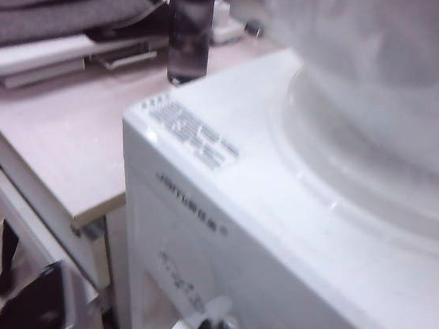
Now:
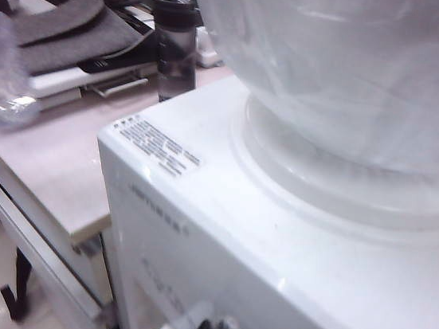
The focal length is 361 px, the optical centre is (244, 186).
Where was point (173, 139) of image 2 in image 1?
[209, 125]
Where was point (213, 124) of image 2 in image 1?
[250, 111]
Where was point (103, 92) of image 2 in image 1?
[110, 64]
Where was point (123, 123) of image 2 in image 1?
[152, 102]
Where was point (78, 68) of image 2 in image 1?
[84, 36]
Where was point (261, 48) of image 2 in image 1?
[352, 30]
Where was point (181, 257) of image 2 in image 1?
[212, 257]
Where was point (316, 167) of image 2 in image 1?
[373, 169]
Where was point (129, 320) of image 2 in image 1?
[132, 309]
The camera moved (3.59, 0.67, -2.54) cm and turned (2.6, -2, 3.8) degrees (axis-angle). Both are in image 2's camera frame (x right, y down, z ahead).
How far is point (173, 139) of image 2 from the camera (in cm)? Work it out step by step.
In image 1: (209, 125)
Lens distortion: small
Corrected for the turn = (209, 125) rotated by (-2.6, 2, -3.8) degrees = (218, 144)
Shift in x = 218 − 173 = 45 px
Pixels from centre = 218 − 244 = -26 px
Depth = (focal length × move right − pixels from centre × move ahead) ÷ shift = (361 × 3.59 − (-26) × (-2.54)) ÷ 45 = (1295.99 − 66.04) ÷ 45 = 1229.95 ÷ 45 = 27.3 cm
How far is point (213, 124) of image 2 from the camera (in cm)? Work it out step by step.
In image 1: (250, 111)
Lens distortion: small
Corrected for the turn = (250, 111) rotated by (-2.6, 2, -3.8) degrees = (258, 127)
Shift in x = 258 − 213 = 45 px
Pixels from centre = 258 − 244 = 14 px
Depth = (focal length × move right − pixels from centre × move ahead) ÷ shift = (361 × 3.59 − 14 × (-2.54)) ÷ 45 = (1295.99 − (-35.56)) ÷ 45 = 1331.55 ÷ 45 = 29.6 cm
